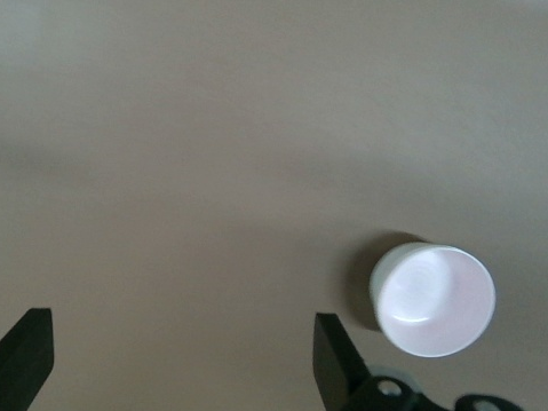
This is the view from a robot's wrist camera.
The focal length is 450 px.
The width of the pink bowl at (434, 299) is 5.1 in.
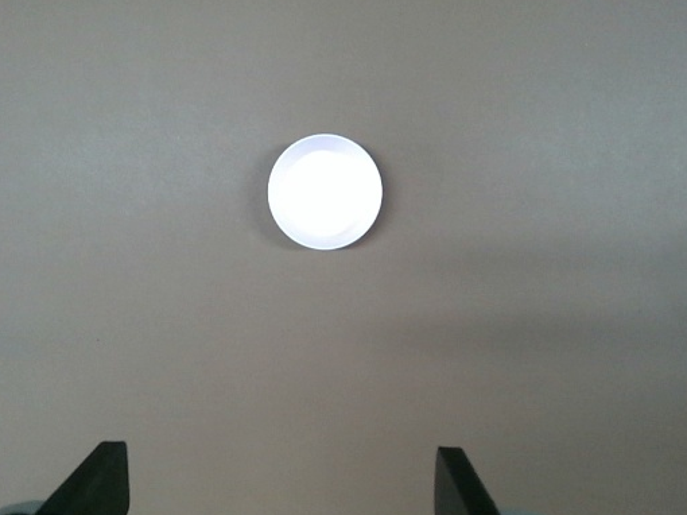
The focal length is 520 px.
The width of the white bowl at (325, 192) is 4.9 in.
